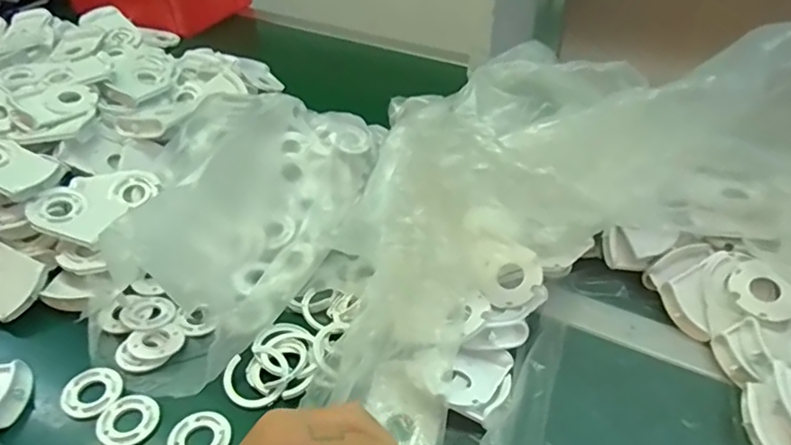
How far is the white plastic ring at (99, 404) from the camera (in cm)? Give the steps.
Edge pixels: (61, 393), (122, 393)
Physical span ≈ 4.8 cm
Span in pixels = 122 − 61 = 61 px
Focal length ≈ 580 px
Depth = focal length × physical span ÷ span in pixels = 580 × 4.8 ÷ 61 = 45.6 cm
